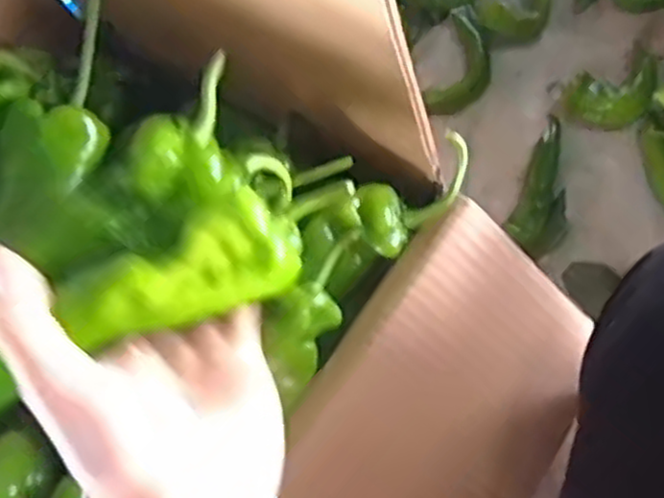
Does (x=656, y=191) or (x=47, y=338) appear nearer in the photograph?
(x=47, y=338)

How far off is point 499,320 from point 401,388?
0.074 metres

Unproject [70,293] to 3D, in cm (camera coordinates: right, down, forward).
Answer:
(-10.7, 1.8, 36.4)

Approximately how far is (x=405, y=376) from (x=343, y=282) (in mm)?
71

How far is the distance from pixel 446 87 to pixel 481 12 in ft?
0.383

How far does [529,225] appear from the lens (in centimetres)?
81.0

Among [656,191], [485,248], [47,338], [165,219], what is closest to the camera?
[47,338]

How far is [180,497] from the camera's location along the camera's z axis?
0.289 meters

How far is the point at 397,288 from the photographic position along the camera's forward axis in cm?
44.3

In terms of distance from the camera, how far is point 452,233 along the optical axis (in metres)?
0.448

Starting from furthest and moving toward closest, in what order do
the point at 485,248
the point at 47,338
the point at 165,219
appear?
1. the point at 485,248
2. the point at 165,219
3. the point at 47,338

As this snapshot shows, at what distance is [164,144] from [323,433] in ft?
0.563

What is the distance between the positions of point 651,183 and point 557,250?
0.469ft

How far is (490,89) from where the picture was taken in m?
0.934

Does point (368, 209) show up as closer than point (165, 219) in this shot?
No

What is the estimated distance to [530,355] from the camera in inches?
18.32

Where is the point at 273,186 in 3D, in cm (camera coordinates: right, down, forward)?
(-2.9, -3.5, 44.5)

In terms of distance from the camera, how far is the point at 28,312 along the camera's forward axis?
0.319 metres

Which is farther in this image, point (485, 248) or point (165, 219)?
point (485, 248)

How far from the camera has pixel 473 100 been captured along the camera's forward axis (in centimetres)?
92.1

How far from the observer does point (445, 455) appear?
44.3cm

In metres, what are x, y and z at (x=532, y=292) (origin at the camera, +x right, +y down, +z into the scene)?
(0.126, 0.027, 0.468)

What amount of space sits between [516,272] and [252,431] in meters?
0.208
